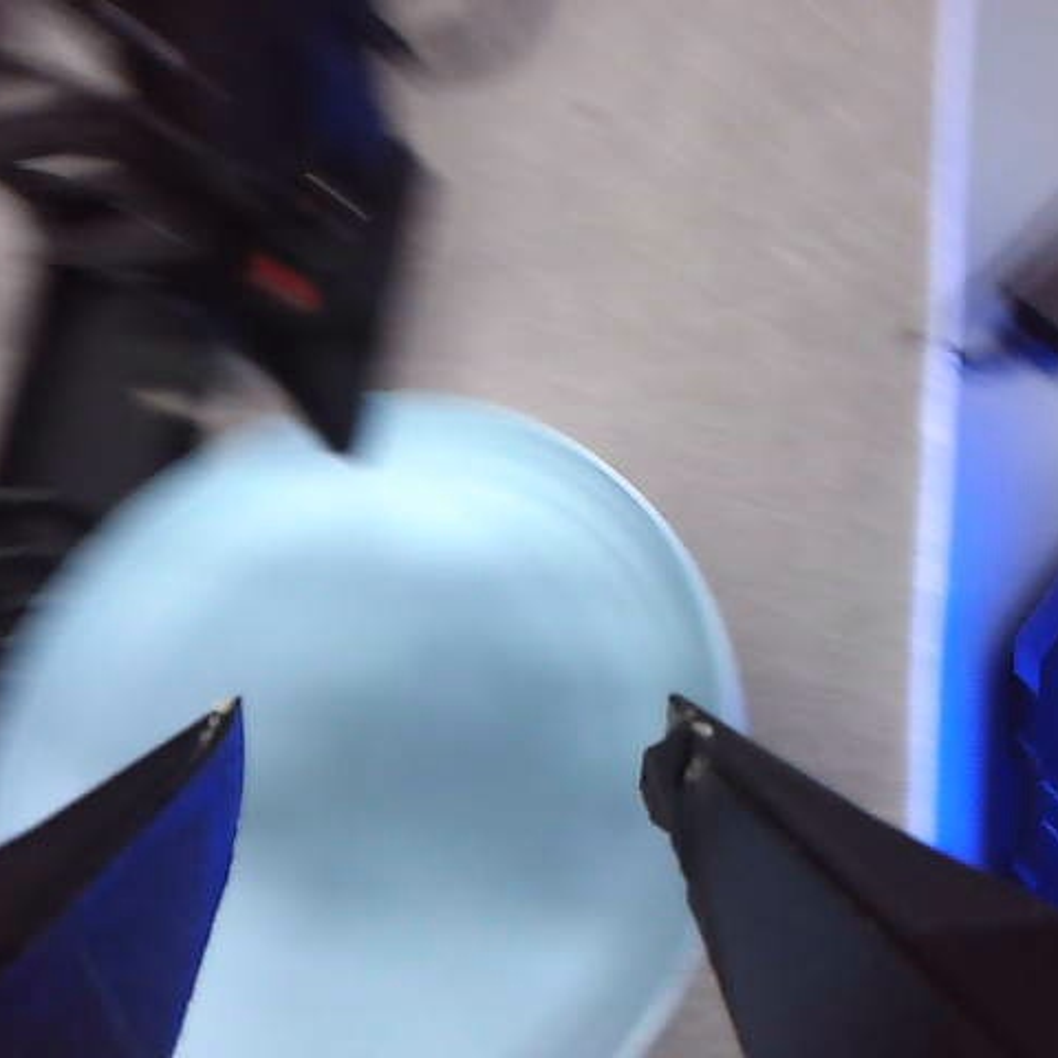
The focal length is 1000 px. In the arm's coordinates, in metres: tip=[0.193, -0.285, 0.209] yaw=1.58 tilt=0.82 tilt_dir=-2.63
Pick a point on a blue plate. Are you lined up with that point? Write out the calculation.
Blue plate: pixel (452, 618)
Where the gripper would land if lowered straight down: (757, 813)
Error right in the picture ≈ -0.063 m
Error up in the picture ≈ 0.050 m
Picture right, in the arm's axes = (cos(yaw), sin(yaw)) = (cos(1.58), sin(1.58)) = (-0.009, 1.000)
Picture up, in the arm's axes = (-sin(yaw), cos(yaw)) = (-1.000, -0.009)
Move = error right × picture right + error up × picture up = -0.063 × (-0.009, 1.000) + 0.050 × (-1.000, -0.009) = (-0.049, -0.063) m
Goal = tip + move = (0.193, -0.285) + (-0.049, -0.063) = (0.144, -0.348) m
Length of the move = √((-0.049)² + (-0.063)²) = 0.080 m
Lined up (within 0.02 m)? 0.080 ≥ 0.02, so no
